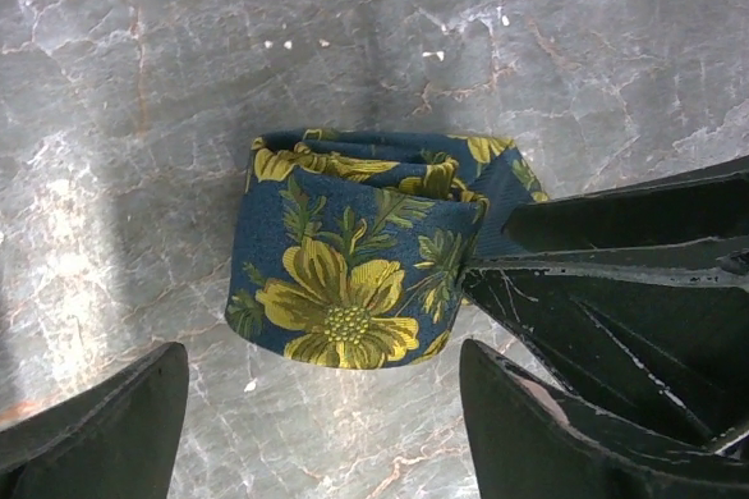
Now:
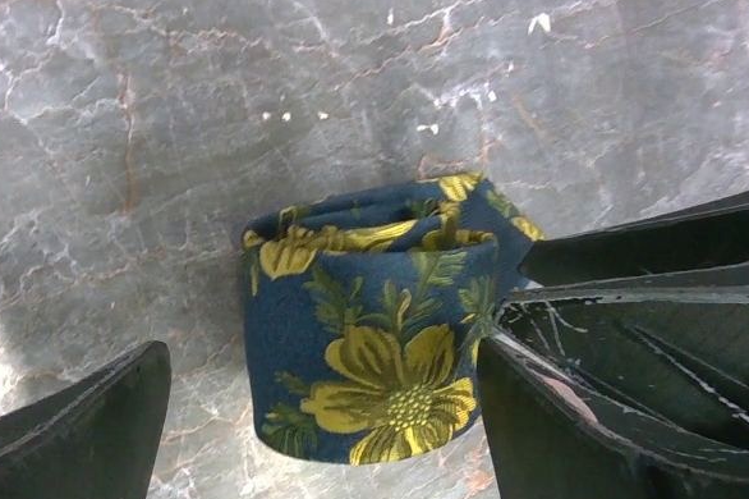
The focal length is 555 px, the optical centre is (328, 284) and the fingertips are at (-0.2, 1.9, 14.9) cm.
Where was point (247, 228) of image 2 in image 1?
[255, 139]
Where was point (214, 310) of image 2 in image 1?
[219, 226]
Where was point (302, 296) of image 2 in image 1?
[276, 201]
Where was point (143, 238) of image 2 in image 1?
[155, 159]
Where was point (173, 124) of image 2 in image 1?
[180, 53]
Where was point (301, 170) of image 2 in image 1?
[302, 97]
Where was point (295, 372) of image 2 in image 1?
[258, 266]
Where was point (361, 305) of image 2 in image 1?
[321, 222]
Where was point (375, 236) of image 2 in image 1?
[355, 167]
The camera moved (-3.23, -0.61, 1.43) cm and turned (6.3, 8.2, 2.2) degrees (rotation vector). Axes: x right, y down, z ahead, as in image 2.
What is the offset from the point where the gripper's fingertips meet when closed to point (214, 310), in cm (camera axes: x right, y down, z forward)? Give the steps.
In image 1: (219, 226)
Lens distortion: small
Without the rotation = (219, 226) rotated by (-6.3, -8.2, -2.2) degrees = (133, 292)
Shift in x = 133 - 214 = -81 px
Pixels from centre = 133 - 328 = -195 px
Depth = (focal length * move right - pixels from centre * move ahead) / shift = (555 * (-3.23) - (-195) * 1.43) / (-81) = (-1792.65 - (-278.85)) / (-81) = -1513.8 / (-81) = 18.7 cm
Right of the camera = (x - centre x) * depth / focal length = (214 - 328) * 18.7 / 555 = -3.8 cm
Down from the camera = (y - centre y) * depth / focal length = (310 - 284) * 18.7 / 555 = 0.9 cm
From the fingertips = (right, down, depth) - fingertips = (-3.8, 0.9, 18.7) - (-0.2, 1.9, 14.9) = (-3.6, -1.0, 3.8) cm
Between the fingers? no
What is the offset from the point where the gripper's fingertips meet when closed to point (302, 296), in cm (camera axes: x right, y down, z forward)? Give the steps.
In image 1: (276, 201)
Lens distortion: small
Without the rotation = (276, 201) rotated by (-6.3, -8.2, -2.2) degrees = (193, 265)
Shift in x = 193 - 302 = -109 px
Pixels from centre = 193 - 328 = -135 px
Depth = (focal length * move right - pixels from centre * move ahead) / shift = (555 * (-3.23) - (-135) * 1.43) / (-109) = (-1792.65 - (-193.05)) / (-109) = -1599.6 / (-109) = 14.7 cm
Right of the camera = (x - centre x) * depth / focal length = (302 - 328) * 14.7 / 555 = -0.7 cm
Down from the camera = (y - centre y) * depth / focal length = (296 - 284) * 14.7 / 555 = 0.3 cm
From the fingertips = (right, down, depth) - fingertips = (-0.7, 0.3, 14.7) - (-0.2, 1.9, 14.9) = (-0.5, -1.6, -0.2) cm
Between the fingers? maybe
